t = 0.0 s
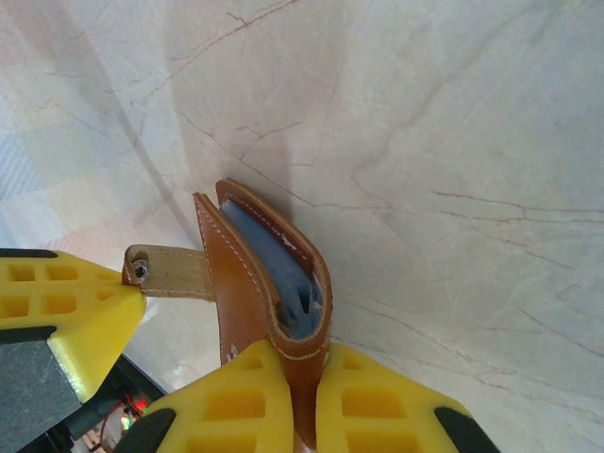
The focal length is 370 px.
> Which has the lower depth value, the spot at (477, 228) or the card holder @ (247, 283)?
The spot at (477, 228).
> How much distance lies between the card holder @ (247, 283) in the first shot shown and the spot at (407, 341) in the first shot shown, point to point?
Approximately 1.9 in.
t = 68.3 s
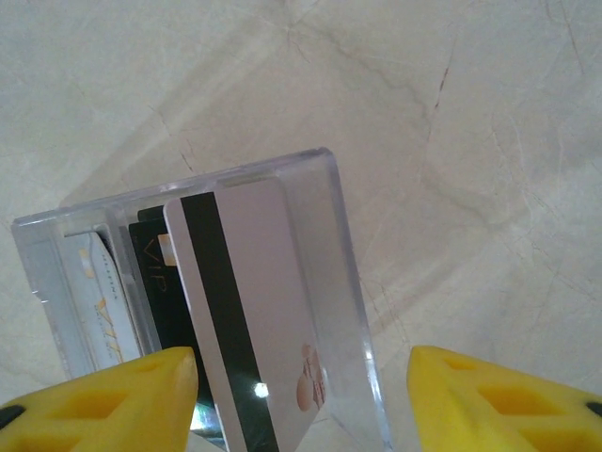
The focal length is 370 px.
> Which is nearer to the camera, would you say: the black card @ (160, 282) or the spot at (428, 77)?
The black card @ (160, 282).
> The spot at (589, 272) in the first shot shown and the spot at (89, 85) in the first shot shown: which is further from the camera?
The spot at (89, 85) in the first shot shown.
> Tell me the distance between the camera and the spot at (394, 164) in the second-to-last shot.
Approximately 3.3 in.
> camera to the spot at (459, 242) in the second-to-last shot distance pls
Approximately 3.2 in.
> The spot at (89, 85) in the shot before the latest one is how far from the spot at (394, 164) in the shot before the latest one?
Approximately 5.9 in.
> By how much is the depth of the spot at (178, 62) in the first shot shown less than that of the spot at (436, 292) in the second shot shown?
1.9 in.
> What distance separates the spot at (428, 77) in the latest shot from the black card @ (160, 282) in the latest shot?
Approximately 5.3 in.
